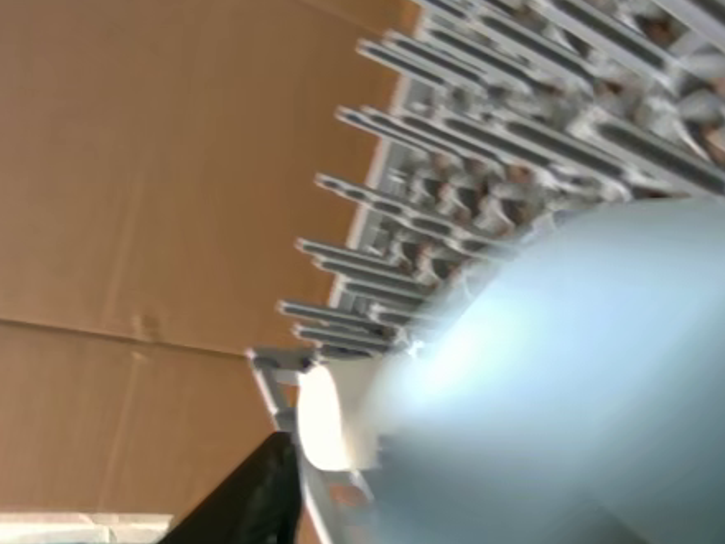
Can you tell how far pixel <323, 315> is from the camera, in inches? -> 17.6 in
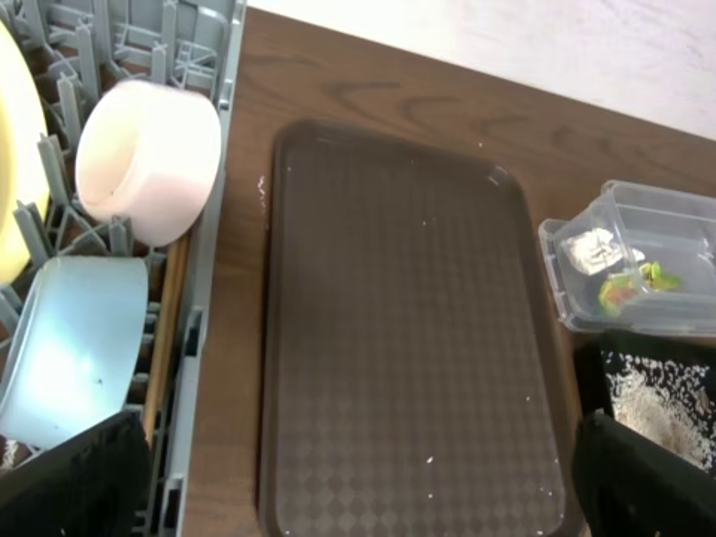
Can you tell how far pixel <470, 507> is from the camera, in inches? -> 16.0 in
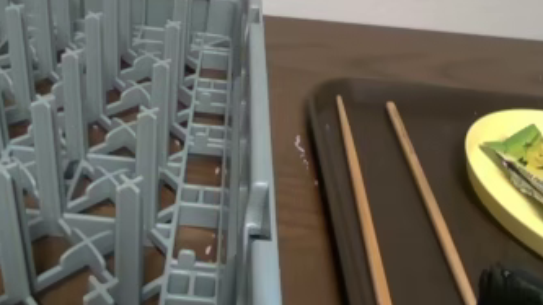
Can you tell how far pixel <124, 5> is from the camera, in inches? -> 18.1 in
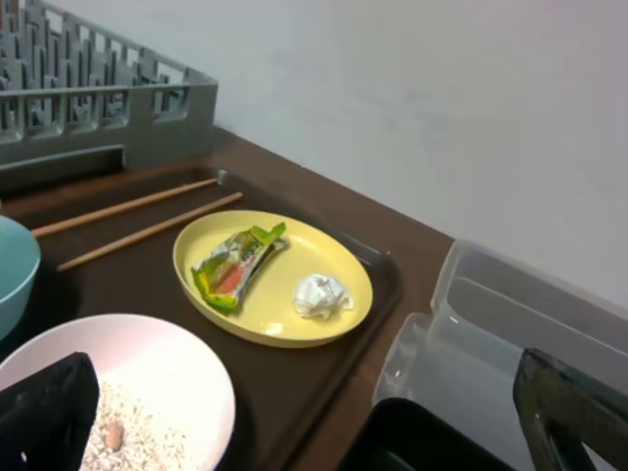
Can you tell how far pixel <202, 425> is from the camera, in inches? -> 9.2 in
